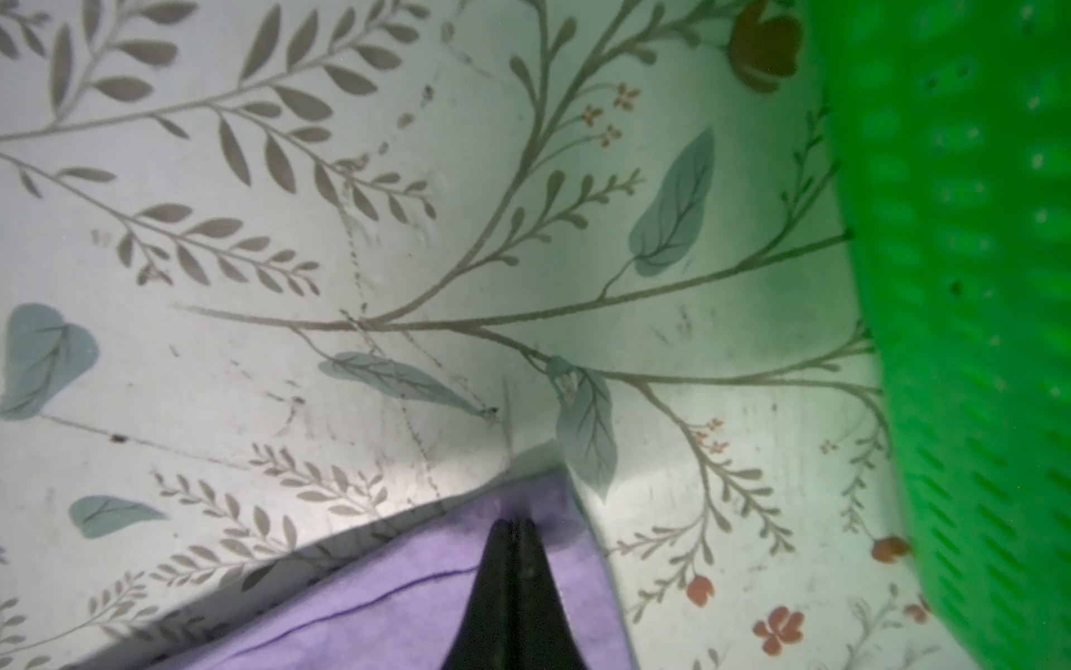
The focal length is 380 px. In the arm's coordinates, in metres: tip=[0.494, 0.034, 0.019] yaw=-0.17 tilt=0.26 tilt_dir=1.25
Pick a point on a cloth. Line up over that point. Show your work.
Cloth: pixel (377, 617)
Where the gripper would land: (510, 519)
Offset right in the picture ≈ -0.038 m
Offset up in the picture ≈ -0.030 m
Picture right, in the arm's axes = (cos(yaw), sin(yaw)) = (cos(-0.17), sin(-0.17)) = (0.986, -0.169)
Picture up, in the arm's axes = (-sin(yaw), cos(yaw)) = (0.169, 0.986)
Move = offset right × picture right + offset up × picture up = -0.038 × (0.986, -0.169) + (-0.030) × (0.169, 0.986) = (-0.043, -0.023) m
Target = tip + move = (0.494, 0.034) + (-0.043, -0.023) = (0.451, 0.011) m
Distance to move = √((-0.043)² + (-0.023)²) = 0.049 m
Lined up before the move (within 0.02 m)? 0.049 ≥ 0.02, so no
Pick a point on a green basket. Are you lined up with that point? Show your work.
Green basket: pixel (950, 75)
Where the gripper would land: (510, 519)
Offset right in the picture ≈ 0.058 m
Offset up in the picture ≈ 0.088 m
Picture right, in the arm's axes = (cos(yaw), sin(yaw)) = (cos(-0.17), sin(-0.17)) = (0.986, -0.169)
Picture up, in the arm's axes = (-sin(yaw), cos(yaw)) = (0.169, 0.986)
Move = offset right × picture right + offset up × picture up = 0.058 × (0.986, -0.169) + 0.088 × (0.169, 0.986) = (0.072, 0.077) m
Target = tip + move = (0.494, 0.034) + (0.072, 0.077) = (0.566, 0.111) m
Distance to move = √(0.072² + 0.077²) = 0.105 m
Lined up (within 0.02 m)? 0.105 ≥ 0.02, so no
